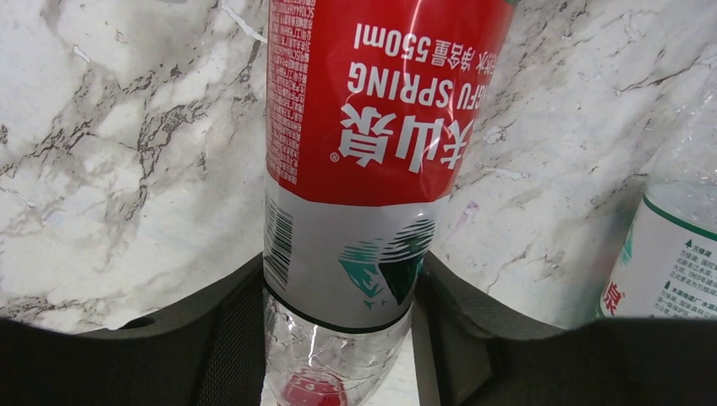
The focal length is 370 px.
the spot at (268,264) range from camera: 11 centimeters
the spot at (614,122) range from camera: 15 centimeters
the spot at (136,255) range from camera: 17 centimeters
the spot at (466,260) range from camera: 17 centimeters
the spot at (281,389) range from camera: 12 centimeters
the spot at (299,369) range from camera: 11 centimeters
